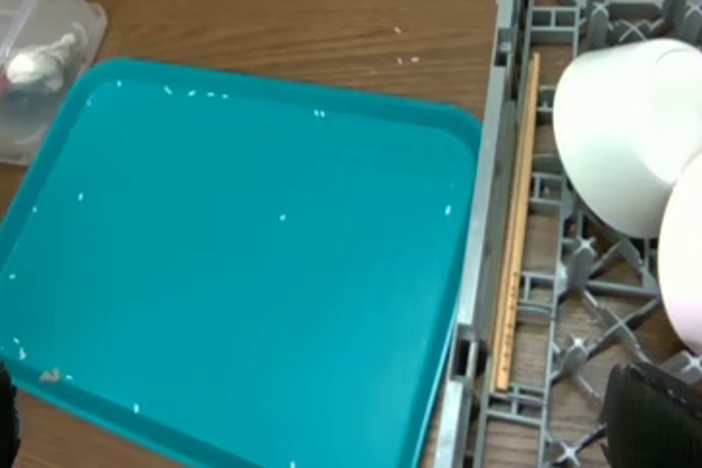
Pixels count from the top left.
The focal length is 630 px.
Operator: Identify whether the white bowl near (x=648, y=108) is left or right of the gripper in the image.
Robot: right
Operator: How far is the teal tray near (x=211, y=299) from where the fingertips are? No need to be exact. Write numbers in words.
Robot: four hundred six millimetres
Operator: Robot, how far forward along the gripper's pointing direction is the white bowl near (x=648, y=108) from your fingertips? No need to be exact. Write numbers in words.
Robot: two hundred thirty-seven millimetres
